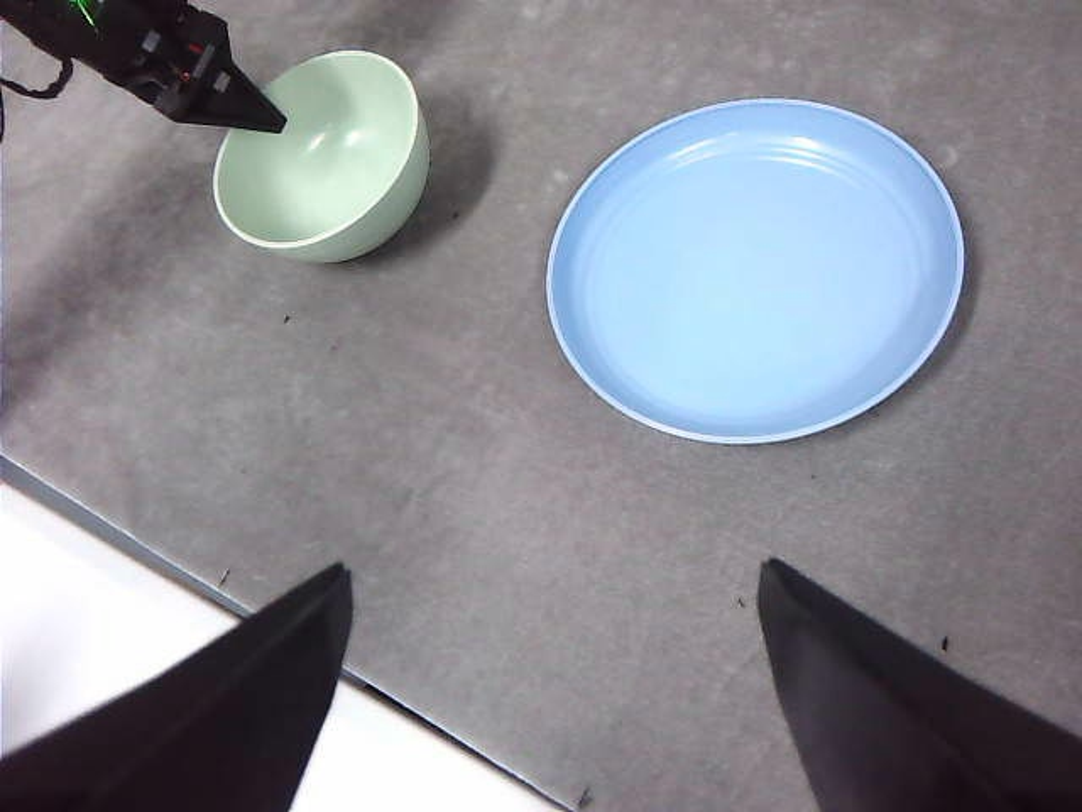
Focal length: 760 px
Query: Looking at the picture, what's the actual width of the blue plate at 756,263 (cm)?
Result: 19.9
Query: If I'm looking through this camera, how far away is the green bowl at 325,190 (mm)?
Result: 502
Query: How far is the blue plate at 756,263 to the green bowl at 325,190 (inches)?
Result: 11.2
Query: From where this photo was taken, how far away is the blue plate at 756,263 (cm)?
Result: 40.0
